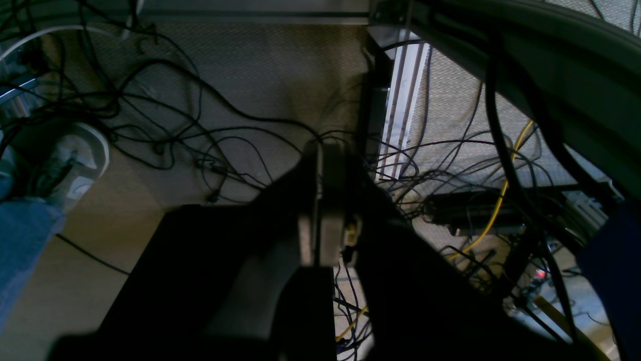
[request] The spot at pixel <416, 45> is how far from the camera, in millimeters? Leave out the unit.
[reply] 526
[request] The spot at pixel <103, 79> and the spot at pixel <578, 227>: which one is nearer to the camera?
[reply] spot at pixel <103, 79>
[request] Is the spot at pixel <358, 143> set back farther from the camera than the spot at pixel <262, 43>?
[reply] yes
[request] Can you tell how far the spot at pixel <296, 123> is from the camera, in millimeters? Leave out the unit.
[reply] 653
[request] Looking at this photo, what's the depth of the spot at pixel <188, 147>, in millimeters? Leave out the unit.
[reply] 698
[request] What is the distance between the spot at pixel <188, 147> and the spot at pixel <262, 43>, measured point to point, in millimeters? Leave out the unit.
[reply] 317
